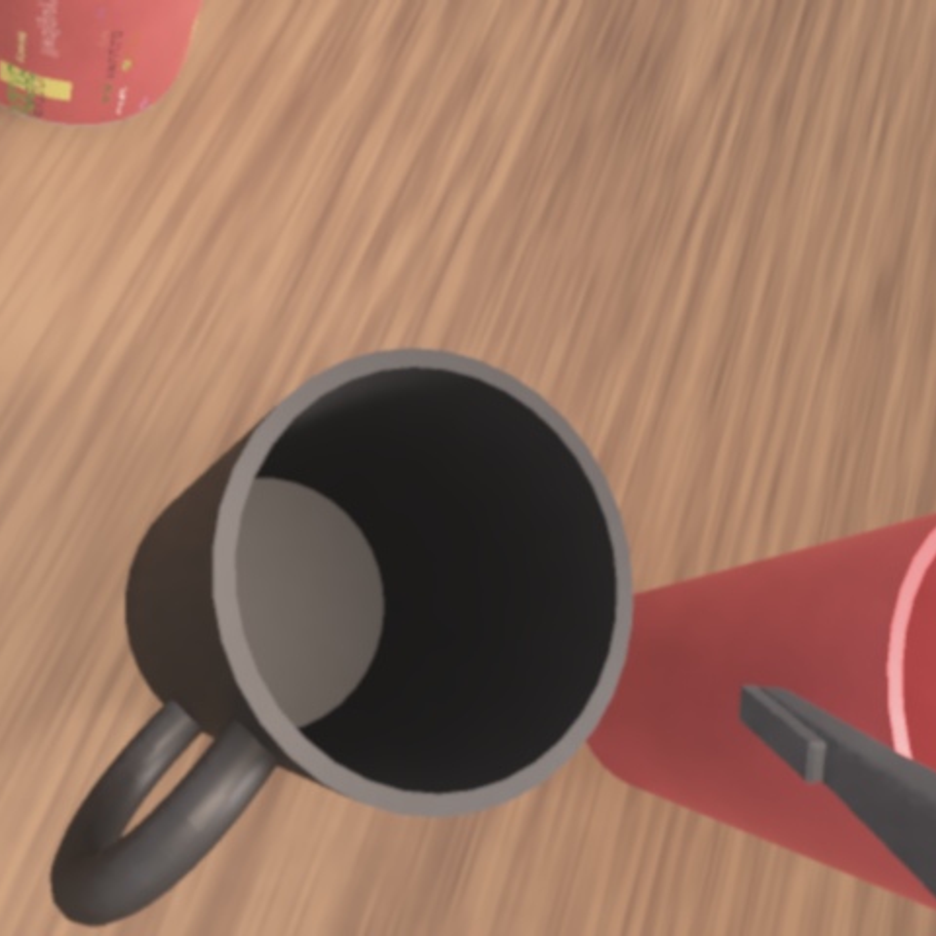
<question>To grab the cup at x=816, y=652, do I steer left or right?</question>
<answer>Right</answer>
<question>In a straight line, how far is the mug at x=361, y=617 from the fingertips?</question>
<answer>4.2 inches</answer>
<question>How far sideways must you move the gripper to be aligned with the point at x=892, y=57?</question>
<answer>9.2 inches to the right</answer>
<question>right of the claw: the point at x=18, y=870? Yes or no?</question>
<answer>No</answer>
<question>Measured only along the gripper's pointing direction, how far away from the fingertips is the point at x=18, y=870?</question>
<answer>2.5 inches</answer>
<question>Please estimate how far the cup at x=816, y=652 lies ahead of the gripper tips along its pointing axis.</question>
<answer>1.7 inches</answer>
